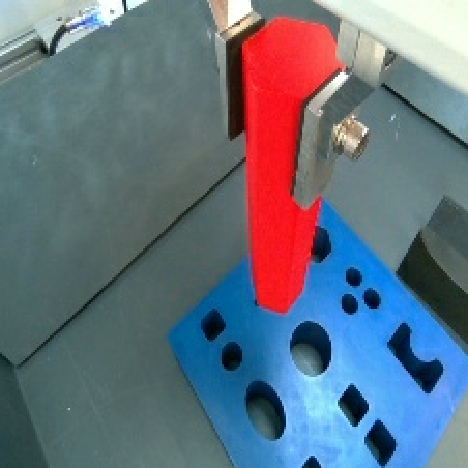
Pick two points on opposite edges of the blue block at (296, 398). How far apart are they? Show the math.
Actual span ≈ 22.7 cm
Edge pixels: (232, 459), (409, 294)
Apparent span = √((409 − 232)² + (459 − 294)²) = 242 px
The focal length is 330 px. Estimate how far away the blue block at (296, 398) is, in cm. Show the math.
Distance from the camera = focal length × actual span / apparent span = 330 × 22.7 / 242 = 31.0 cm
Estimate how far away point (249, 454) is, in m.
0.291
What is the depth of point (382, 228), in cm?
45.7
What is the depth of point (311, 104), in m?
0.117
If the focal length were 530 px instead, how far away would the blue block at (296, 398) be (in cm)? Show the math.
Distance from the camera = focal length × actual span / apparent span = 530 × 22.7 / 242 = 49.7 cm
